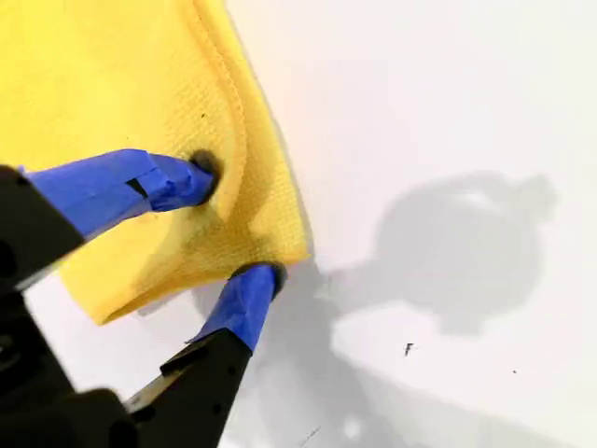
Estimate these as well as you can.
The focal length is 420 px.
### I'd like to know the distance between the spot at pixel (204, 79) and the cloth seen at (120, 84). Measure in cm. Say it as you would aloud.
Four centimetres.

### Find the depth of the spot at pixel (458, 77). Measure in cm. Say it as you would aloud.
Thirteen centimetres.

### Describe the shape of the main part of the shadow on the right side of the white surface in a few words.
roughly round

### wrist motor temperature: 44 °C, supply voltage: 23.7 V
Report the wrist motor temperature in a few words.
44 °C

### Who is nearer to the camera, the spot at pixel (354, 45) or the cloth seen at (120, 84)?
The spot at pixel (354, 45).

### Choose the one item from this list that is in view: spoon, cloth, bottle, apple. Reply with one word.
cloth

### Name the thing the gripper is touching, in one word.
cloth

